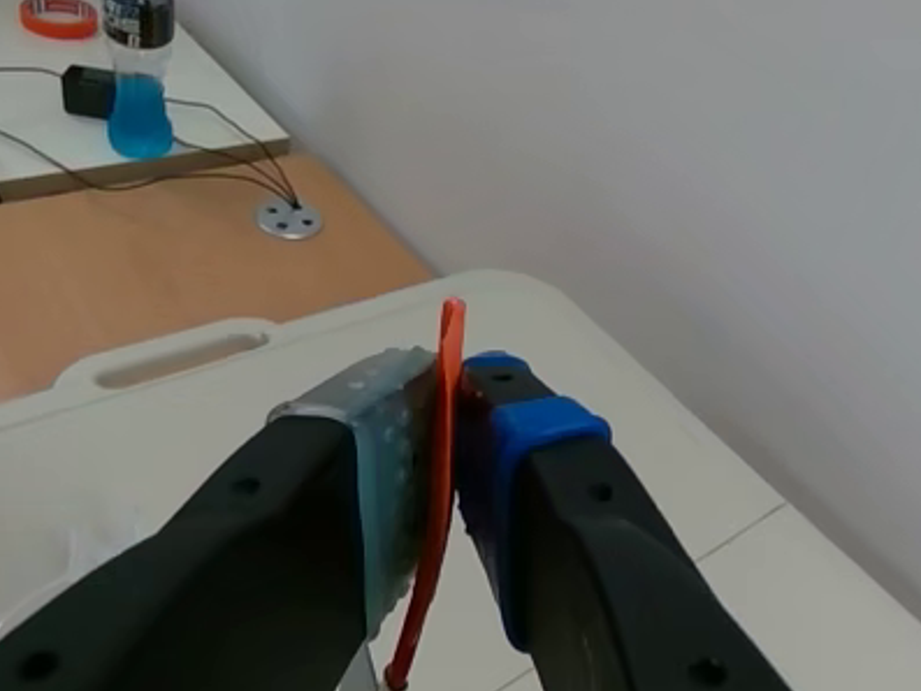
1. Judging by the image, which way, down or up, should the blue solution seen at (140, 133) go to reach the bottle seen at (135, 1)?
up
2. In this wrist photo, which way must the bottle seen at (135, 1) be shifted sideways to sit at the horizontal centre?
right
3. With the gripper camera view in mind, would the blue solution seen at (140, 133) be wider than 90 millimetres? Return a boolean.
false
